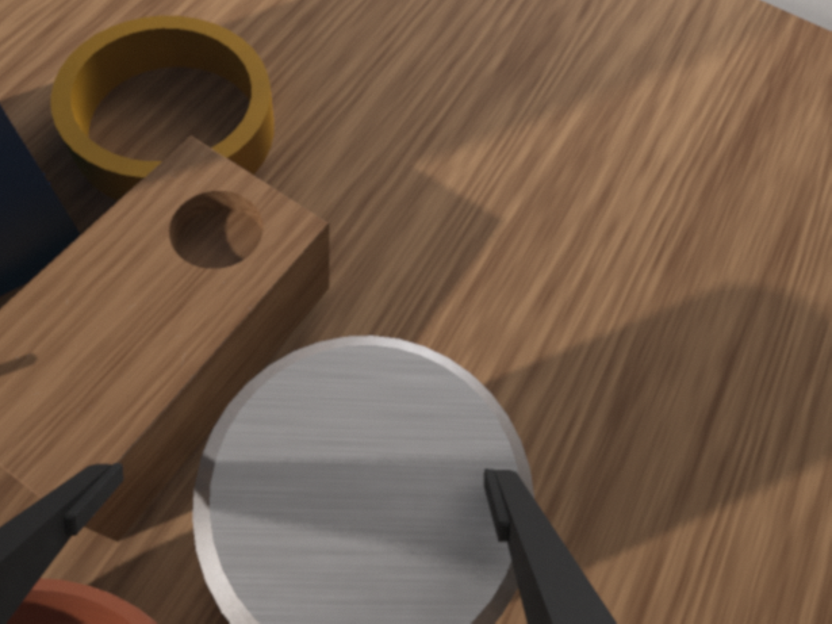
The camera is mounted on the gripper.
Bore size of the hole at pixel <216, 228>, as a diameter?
approx. 3.2 centimeters

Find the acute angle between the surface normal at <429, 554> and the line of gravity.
approx. 0°

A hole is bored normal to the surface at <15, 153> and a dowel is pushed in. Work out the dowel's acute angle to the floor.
approx. 0°

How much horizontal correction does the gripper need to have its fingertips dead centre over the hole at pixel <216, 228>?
approx. 10.4 centimeters

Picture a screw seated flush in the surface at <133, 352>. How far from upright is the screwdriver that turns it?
approx. 0°

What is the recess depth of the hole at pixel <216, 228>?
approx. 1.1 centimeters

